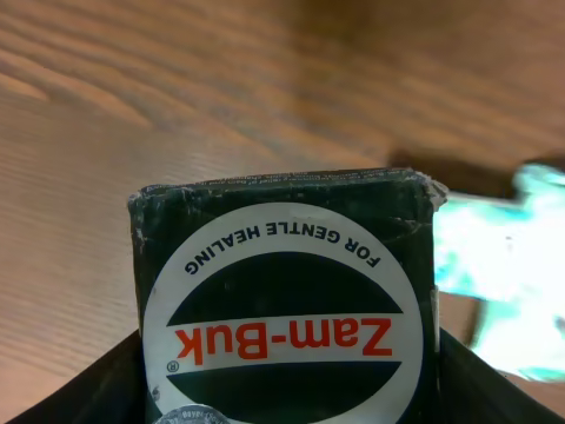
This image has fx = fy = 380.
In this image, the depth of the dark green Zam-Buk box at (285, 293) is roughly 0.076 m.
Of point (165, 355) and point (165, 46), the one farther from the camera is point (165, 46).
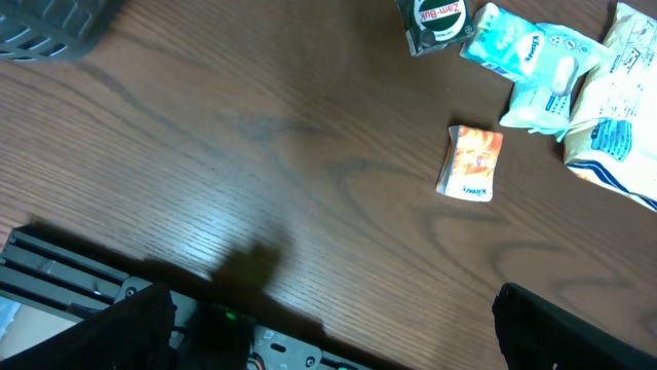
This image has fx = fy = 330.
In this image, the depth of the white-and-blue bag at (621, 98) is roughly 0.352 m.
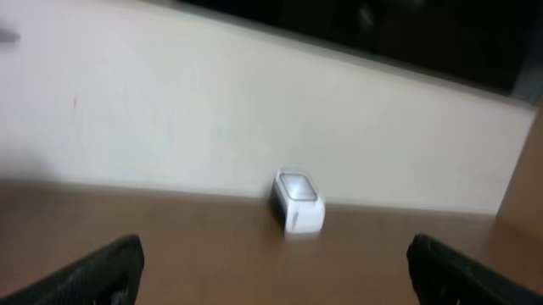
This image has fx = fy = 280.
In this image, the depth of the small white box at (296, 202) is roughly 0.544 m.
